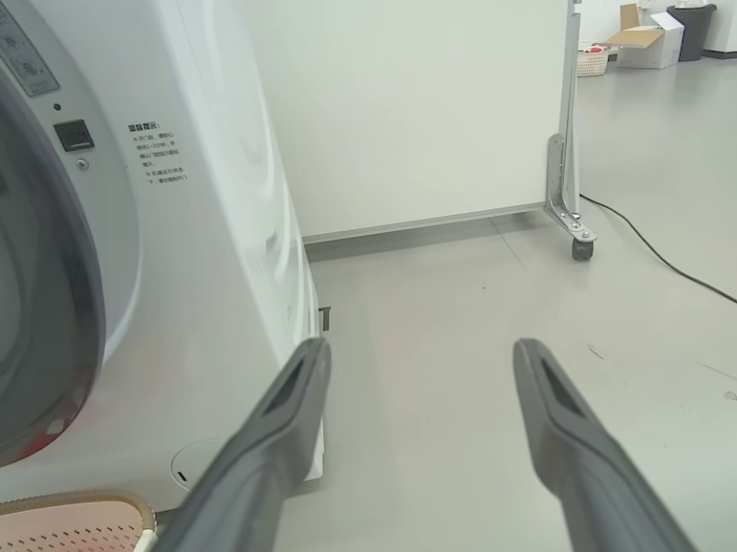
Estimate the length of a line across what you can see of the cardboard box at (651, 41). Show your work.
Physical size: about 35.1 cm
Endpoints: (618, 33), (680, 48)
Apparent size = sqrt((680 - 618)^2 + (48 - 33)^2) = 64 px
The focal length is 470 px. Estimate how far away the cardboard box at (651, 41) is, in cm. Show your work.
Depth = focal length * physical size / apparent size = 470 * 35.1 / 64 = 257.8 cm
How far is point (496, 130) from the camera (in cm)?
97.7
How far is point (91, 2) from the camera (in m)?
0.279
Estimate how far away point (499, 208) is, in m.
1.090
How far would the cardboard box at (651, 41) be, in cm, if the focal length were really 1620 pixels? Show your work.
Depth = focal length * physical size / apparent size = 1620 * 35.1 / 64 = 888.5 cm
